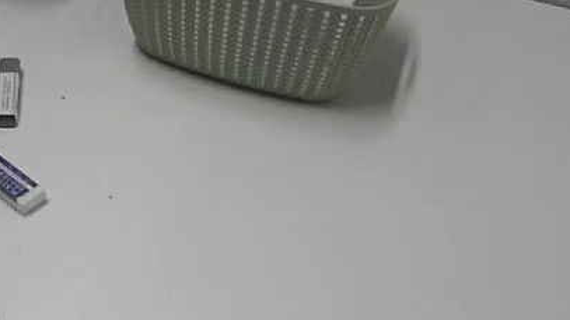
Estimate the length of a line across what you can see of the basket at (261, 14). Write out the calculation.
Actual size ≈ 18.5 cm
Edges: (129, 22), (387, 22)
Apparent size = 387 - 129 = 258 px
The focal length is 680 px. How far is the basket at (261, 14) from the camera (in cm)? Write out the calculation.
Depth = focal length × actual size / apparent size = 680 × 18.5 / 258 = 48.8 cm
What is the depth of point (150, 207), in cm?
43.7
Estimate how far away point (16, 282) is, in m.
0.39
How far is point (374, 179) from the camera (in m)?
0.47
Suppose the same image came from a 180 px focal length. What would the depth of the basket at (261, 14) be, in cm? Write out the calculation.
Depth = focal length × actual size / apparent size = 180 × 18.5 / 258 = 12.9 cm
